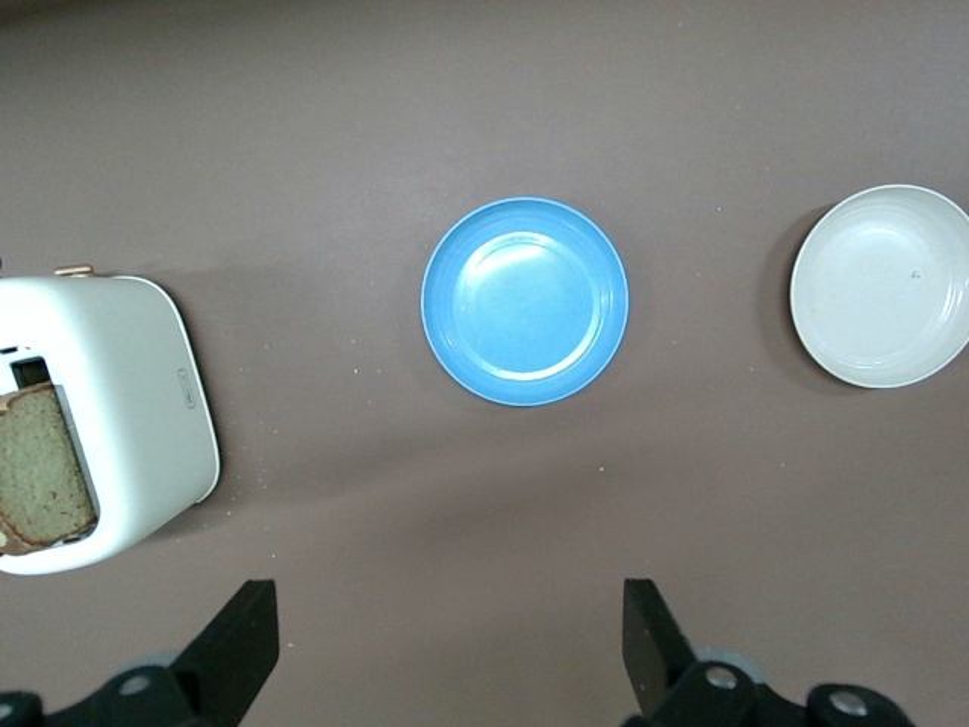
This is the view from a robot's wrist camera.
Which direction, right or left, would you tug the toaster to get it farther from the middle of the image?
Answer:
left
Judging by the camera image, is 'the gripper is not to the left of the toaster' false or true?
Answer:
true
